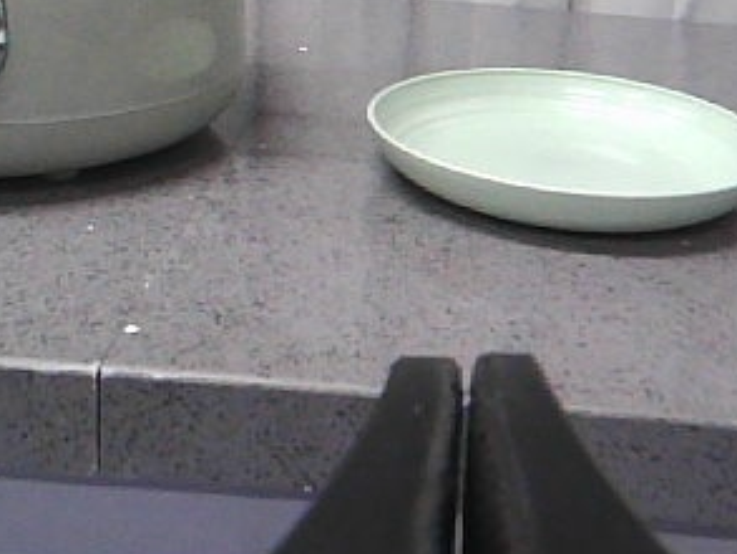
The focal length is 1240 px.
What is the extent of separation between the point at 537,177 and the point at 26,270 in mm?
238

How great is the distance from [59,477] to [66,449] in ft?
0.057

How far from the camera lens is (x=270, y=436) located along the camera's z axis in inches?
16.56

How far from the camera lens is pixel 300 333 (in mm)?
446

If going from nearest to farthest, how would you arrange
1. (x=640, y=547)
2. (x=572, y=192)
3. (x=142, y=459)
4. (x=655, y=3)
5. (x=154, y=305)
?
1. (x=640, y=547)
2. (x=142, y=459)
3. (x=154, y=305)
4. (x=572, y=192)
5. (x=655, y=3)

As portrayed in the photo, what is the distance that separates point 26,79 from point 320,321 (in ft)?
0.531

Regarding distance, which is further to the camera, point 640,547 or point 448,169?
point 448,169

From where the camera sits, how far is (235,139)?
2.079 ft

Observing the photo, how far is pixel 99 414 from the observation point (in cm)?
42.3

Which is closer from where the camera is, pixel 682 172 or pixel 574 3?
pixel 682 172

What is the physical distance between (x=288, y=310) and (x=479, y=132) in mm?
215

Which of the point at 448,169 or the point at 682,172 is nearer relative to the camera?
the point at 448,169

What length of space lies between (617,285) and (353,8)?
0.504 meters

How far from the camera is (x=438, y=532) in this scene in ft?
0.288

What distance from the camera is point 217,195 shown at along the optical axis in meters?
0.560

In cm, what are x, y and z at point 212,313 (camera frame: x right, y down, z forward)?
(-5.5, 1.3, 45.7)

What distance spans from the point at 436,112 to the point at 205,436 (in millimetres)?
278

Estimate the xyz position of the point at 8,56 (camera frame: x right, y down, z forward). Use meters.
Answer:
(-0.142, -0.088, 0.501)

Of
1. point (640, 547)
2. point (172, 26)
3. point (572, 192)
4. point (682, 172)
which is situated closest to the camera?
point (640, 547)

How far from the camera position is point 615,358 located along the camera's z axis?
1.445 feet

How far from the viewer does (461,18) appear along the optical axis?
929 mm

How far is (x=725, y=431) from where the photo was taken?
0.406m

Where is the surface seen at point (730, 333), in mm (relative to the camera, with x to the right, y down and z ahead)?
(136, 22, 464)
